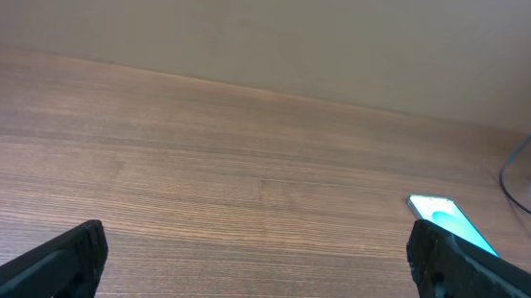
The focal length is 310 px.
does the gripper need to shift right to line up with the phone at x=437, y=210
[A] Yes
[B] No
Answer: [A] Yes
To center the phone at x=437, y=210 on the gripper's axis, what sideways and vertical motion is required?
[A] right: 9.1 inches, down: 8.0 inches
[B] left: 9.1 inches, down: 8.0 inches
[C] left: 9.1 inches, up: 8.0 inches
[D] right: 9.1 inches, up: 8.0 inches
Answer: [A] right: 9.1 inches, down: 8.0 inches
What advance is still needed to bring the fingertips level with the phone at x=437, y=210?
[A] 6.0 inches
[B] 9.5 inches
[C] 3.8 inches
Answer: [B] 9.5 inches
